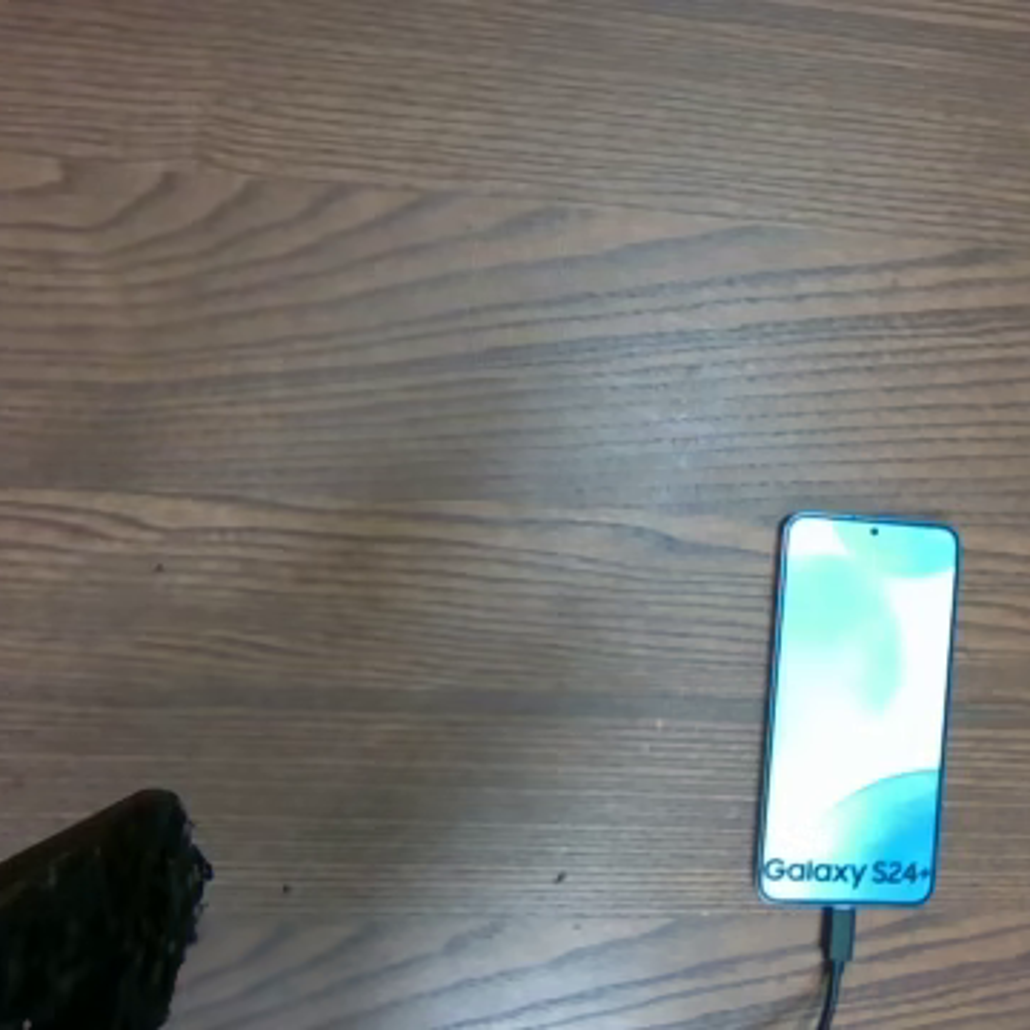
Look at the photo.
longest side of the phone (millimetres) ... 156
the phone breadth (millimetres) ... 73
